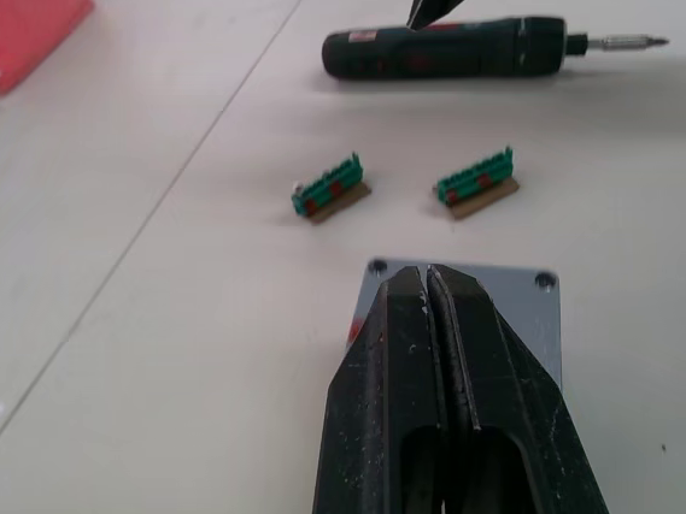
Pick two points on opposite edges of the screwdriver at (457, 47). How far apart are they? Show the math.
Real size ≈ 25.1 cm
Endpoints: (322, 50), (665, 44)
Size in the image = √((665 − 322)² + (50 − 44)²) = 343 px
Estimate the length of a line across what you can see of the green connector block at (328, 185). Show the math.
Real size ≈ 4.9 cm
Endpoints: (294, 208), (361, 165)
Size in the image = √((361 − 294)² + (208 − 165)²) = 80 px
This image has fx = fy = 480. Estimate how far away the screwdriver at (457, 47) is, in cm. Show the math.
Distance = focal length × real size / size in the image = 480 × 25.1 / 343 = 35.1 cm
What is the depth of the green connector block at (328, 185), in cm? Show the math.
Distance = focal length × real size / size in the image = 480 × 4.9 / 80 = 29.4 cm
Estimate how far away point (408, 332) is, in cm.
6.9
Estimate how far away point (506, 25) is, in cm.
32.1
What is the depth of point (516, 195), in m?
0.277
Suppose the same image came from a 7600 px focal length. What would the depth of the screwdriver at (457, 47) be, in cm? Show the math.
Distance = focal length × real size / size in the image = 7600 × 25.1 / 343 = 556.2 cm
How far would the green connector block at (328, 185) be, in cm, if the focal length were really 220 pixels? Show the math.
Distance = focal length × real size / size in the image = 220 × 4.9 / 80 = 13.5 cm
